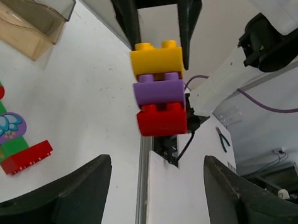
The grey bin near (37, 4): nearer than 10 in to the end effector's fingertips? no
